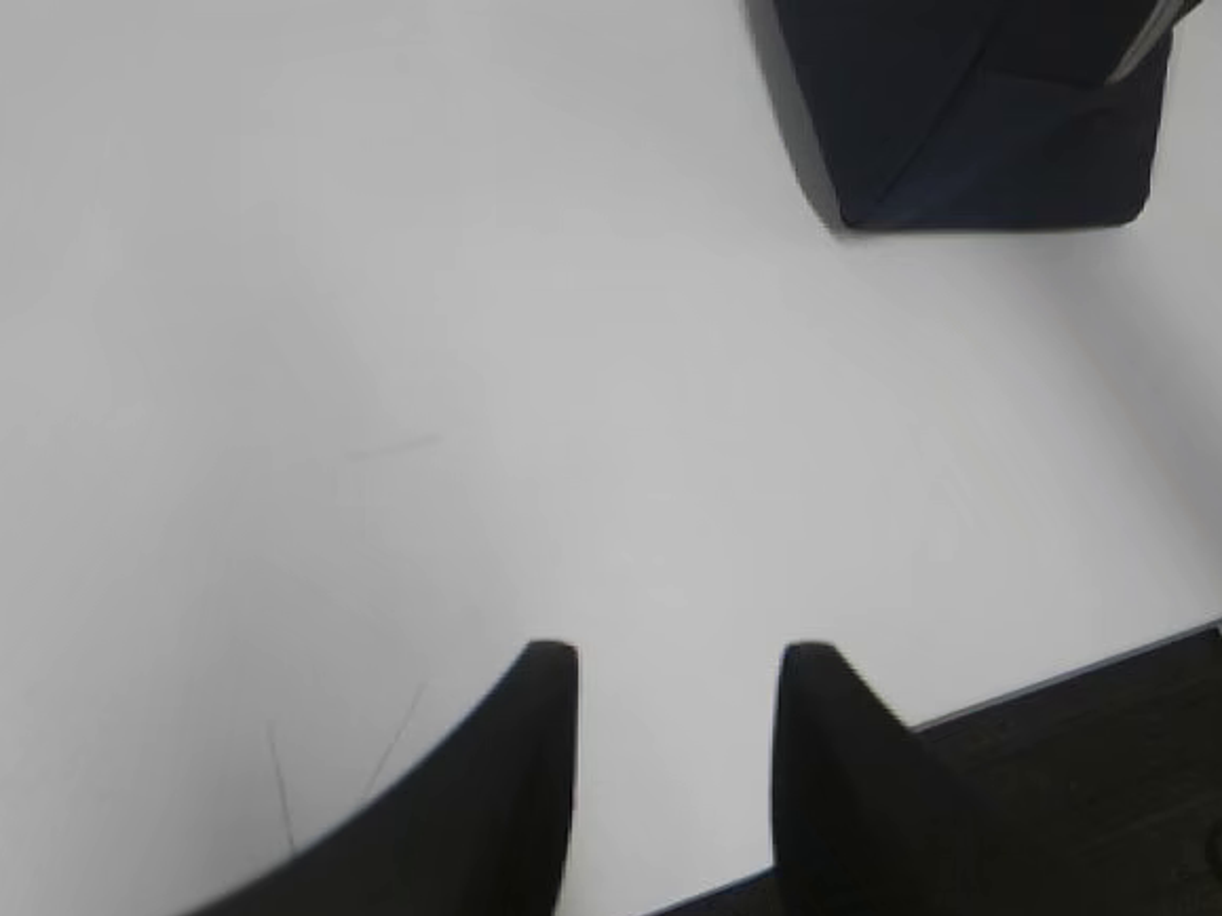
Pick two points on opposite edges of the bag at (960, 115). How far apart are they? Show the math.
Real span ~ 14.5 cm
Opposite edges: (811, 115), (1159, 115)
Span in the image = 1159 - 811 = 348 px
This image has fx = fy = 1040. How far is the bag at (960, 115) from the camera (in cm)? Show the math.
Depth = focal length * real span / span in the image = 1040 * 14.5 / 348 = 43.3 cm
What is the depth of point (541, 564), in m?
0.39
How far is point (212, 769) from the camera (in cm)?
34.8
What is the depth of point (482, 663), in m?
0.37
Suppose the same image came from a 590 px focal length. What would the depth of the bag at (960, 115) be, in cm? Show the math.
Depth = focal length * real span / span in the image = 590 * 14.5 / 348 = 24.6 cm
